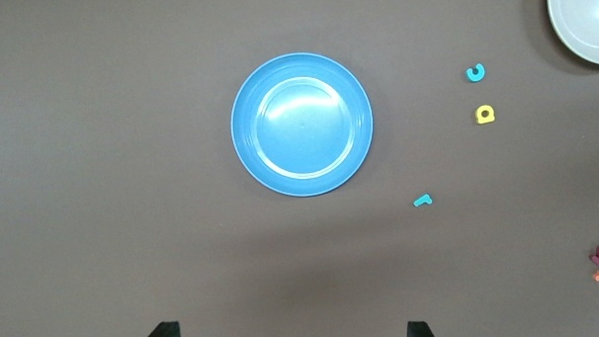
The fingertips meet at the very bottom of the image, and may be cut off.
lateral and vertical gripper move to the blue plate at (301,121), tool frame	left: 1.5 cm and up: 12.0 cm
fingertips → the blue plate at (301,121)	41.3 cm
